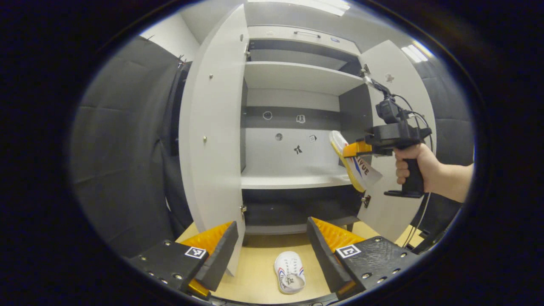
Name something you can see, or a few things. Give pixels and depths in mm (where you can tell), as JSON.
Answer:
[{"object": "pale wooden floor", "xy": [255, 272]}, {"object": "tall grey shoe cabinet", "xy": [293, 76], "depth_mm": 469}]

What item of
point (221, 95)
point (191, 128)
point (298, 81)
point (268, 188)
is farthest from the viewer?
point (298, 81)

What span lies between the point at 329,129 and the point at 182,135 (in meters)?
0.682

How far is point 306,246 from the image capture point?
0.415 meters

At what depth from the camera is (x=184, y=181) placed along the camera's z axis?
0.413 feet

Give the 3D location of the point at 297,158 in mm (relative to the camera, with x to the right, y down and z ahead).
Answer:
(127, 22, 670)

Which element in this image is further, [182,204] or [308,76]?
[182,204]

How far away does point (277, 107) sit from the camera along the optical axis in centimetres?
61.2

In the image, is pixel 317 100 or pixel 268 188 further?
pixel 317 100

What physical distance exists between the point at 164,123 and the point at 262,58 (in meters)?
0.703

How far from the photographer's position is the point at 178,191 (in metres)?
0.637

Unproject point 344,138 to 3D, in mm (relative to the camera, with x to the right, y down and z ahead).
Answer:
(372, -94, 618)

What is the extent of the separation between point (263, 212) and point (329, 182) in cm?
30.5

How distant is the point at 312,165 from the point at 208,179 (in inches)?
23.43

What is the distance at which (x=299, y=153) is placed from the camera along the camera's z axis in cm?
66.7

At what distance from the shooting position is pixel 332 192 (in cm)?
65.6

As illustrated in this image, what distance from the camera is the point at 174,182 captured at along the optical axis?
24.90 inches

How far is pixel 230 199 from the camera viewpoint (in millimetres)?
274
